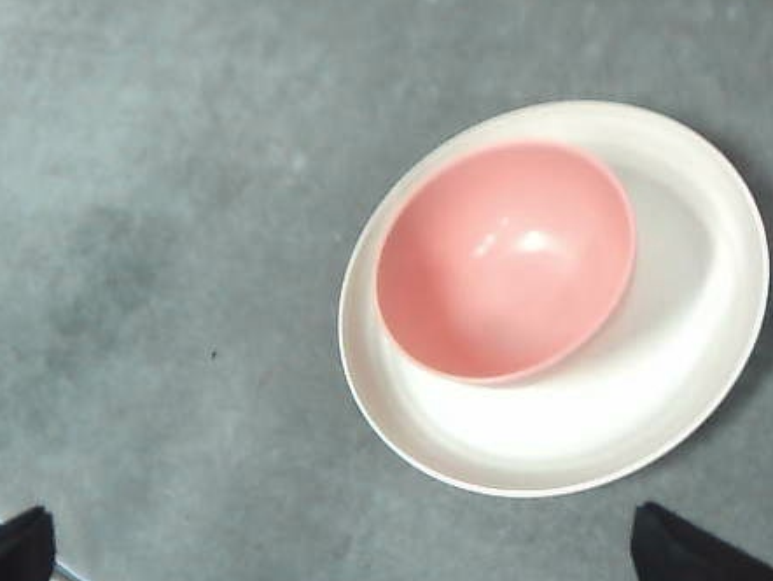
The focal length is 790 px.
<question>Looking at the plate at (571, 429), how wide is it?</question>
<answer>20.0 cm</answer>
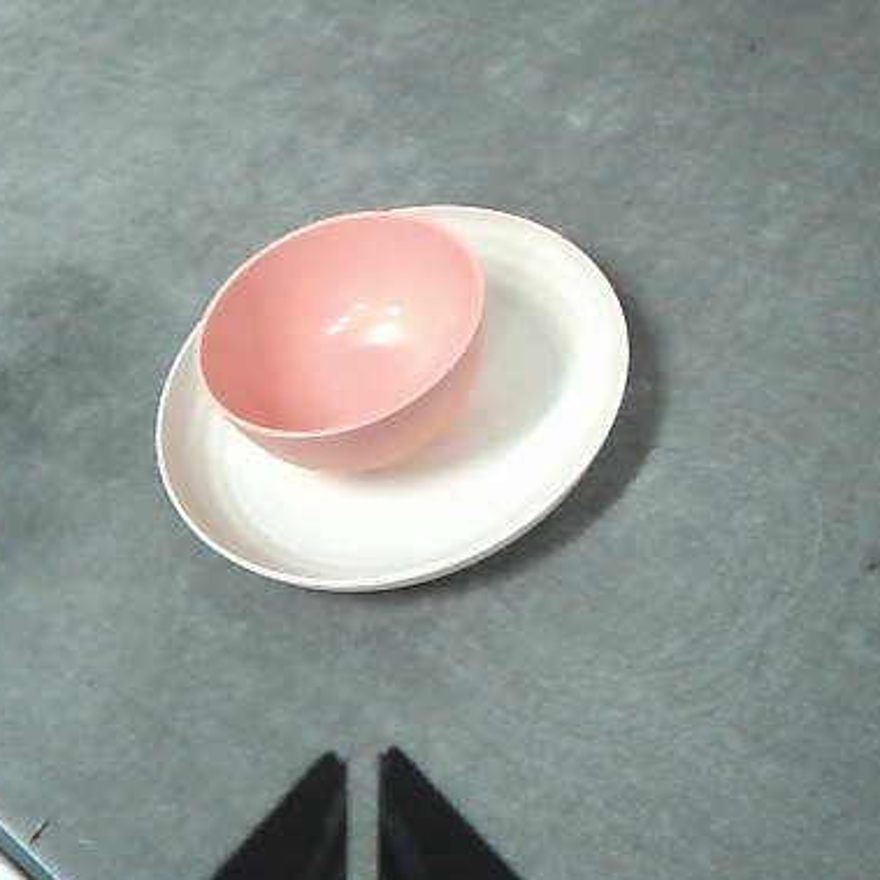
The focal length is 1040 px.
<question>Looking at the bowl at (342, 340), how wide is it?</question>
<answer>11.6 cm</answer>
